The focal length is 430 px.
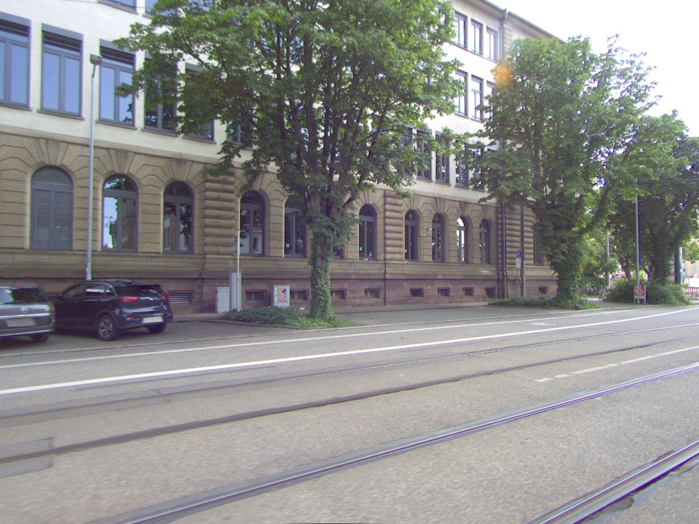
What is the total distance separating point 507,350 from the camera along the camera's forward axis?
355 inches

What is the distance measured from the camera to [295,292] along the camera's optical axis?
68.9 ft

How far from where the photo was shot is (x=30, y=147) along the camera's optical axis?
48.6 feet

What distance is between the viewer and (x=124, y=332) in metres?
12.3

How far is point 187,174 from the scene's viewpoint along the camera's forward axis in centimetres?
1801

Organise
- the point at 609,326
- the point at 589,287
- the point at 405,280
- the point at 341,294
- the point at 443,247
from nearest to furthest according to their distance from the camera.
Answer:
1. the point at 609,326
2. the point at 341,294
3. the point at 405,280
4. the point at 443,247
5. the point at 589,287

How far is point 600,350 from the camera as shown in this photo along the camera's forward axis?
29.6ft

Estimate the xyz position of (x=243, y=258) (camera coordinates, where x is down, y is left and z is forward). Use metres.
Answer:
(-0.17, 4.82, 19.28)

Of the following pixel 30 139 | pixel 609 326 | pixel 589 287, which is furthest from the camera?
pixel 589 287

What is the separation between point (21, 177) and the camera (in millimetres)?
14677

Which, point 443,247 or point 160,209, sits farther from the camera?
point 443,247

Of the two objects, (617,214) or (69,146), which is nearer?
(69,146)

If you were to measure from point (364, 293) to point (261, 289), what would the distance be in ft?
20.2

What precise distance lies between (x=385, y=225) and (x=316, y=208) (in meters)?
9.90

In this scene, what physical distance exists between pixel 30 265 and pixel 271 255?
9252 mm

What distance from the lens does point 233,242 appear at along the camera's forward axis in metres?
16.7

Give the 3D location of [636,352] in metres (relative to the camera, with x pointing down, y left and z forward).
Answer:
(1.73, -5.75, 8.81)

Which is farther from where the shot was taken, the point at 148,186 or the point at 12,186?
the point at 148,186

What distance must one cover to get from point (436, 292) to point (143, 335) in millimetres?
18289

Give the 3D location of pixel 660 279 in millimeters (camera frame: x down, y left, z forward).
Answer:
(1165, -21826, 31046)

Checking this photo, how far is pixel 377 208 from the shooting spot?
23979 millimetres

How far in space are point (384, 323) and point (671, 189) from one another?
24779 millimetres

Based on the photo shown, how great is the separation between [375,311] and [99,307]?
1127cm
